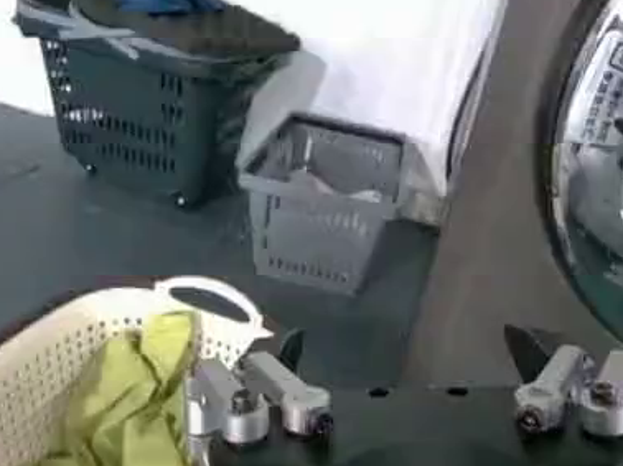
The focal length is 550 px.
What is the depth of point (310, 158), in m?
1.34
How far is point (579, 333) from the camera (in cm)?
62.9
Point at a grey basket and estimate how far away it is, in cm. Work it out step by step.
Location: (299, 191)
Opposite edges: (241, 185), (389, 218)
Size in pixels = sqrt((389 - 241)^2 + (218 - 185)^2) = 152 px
Physical size: about 26.5 cm
Depth = focal length * physical size / size in pixels = 550 * 26.5 / 152 = 95.9 cm
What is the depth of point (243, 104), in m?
1.29
